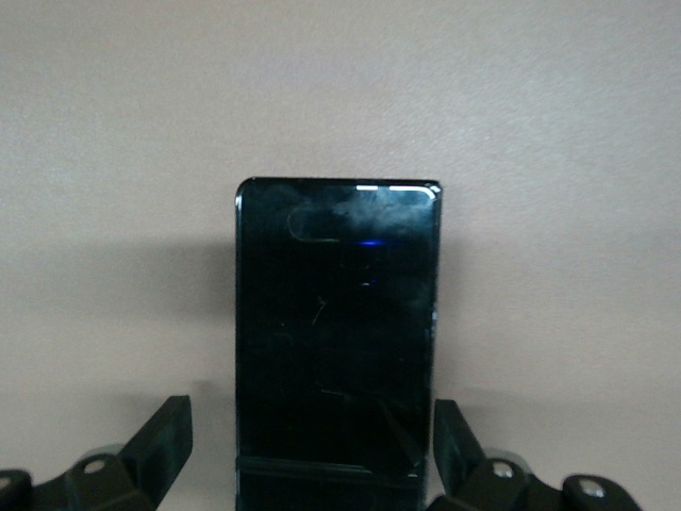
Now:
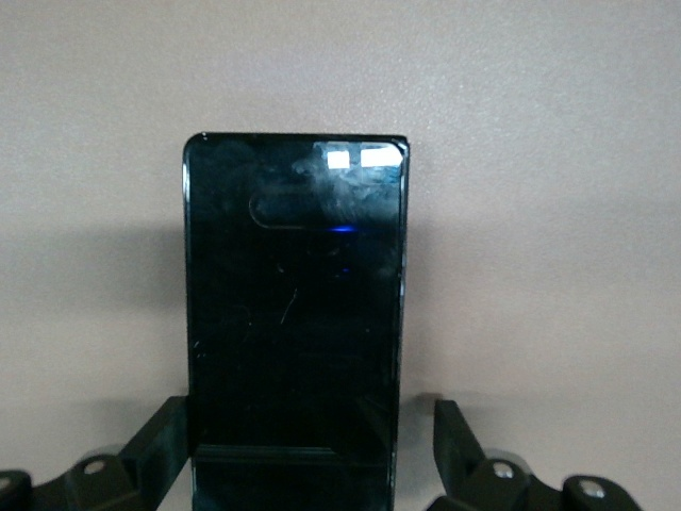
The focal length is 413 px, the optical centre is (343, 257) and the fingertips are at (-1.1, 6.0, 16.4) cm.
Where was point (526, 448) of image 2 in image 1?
[538, 450]
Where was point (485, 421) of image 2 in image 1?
[502, 426]
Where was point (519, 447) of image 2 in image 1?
[532, 449]
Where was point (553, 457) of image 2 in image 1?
[564, 459]
